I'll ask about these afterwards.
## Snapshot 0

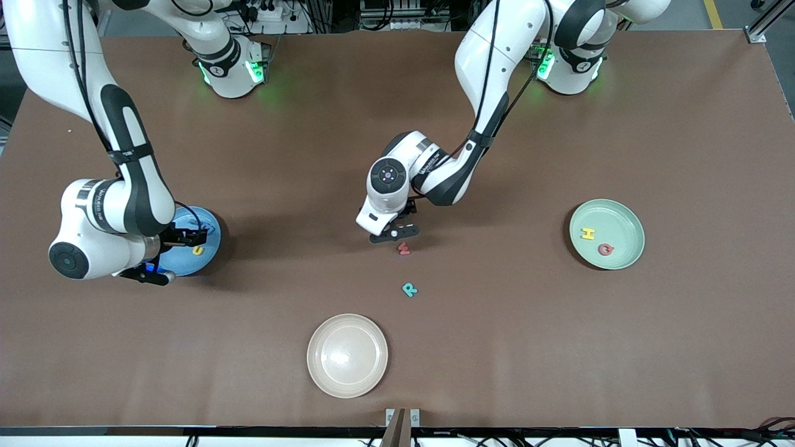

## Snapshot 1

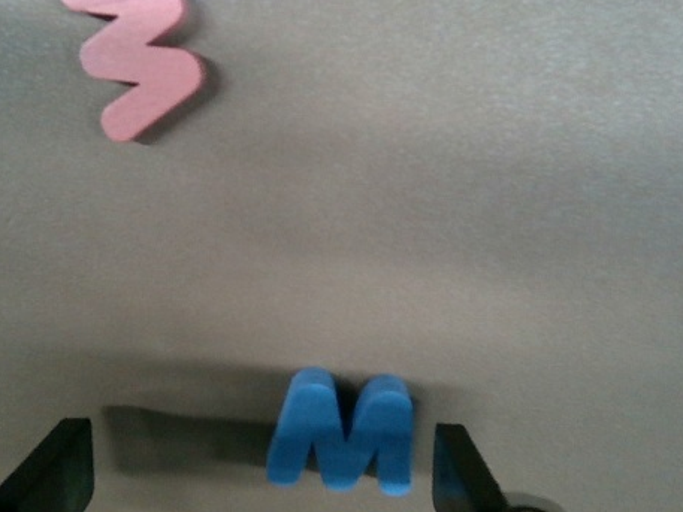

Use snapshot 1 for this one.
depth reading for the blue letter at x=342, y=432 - 15.5 cm
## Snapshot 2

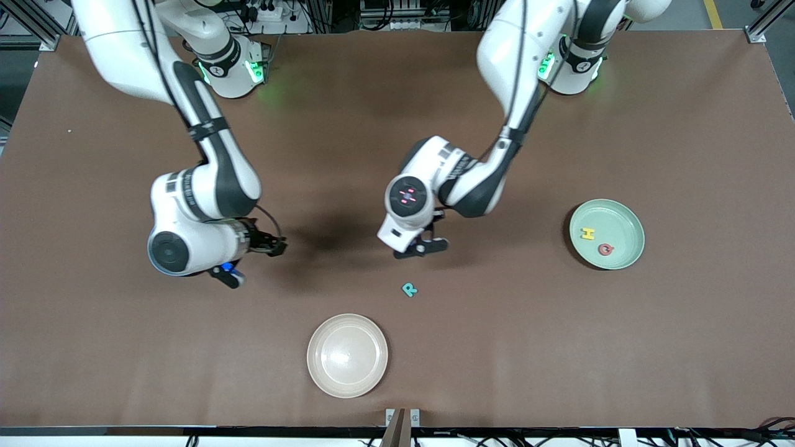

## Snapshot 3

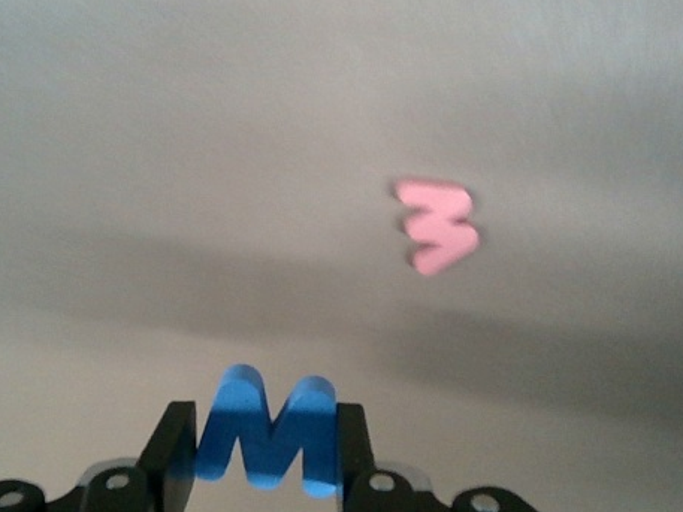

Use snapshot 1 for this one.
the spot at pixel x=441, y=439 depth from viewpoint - 14.5 cm
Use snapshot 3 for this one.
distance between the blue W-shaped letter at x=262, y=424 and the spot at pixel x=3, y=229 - 15.4 cm
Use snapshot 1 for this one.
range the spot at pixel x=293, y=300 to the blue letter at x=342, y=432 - 3.9 cm
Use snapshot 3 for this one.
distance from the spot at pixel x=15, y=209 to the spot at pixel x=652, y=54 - 24.1 cm
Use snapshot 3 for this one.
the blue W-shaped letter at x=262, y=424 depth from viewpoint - 14.4 cm
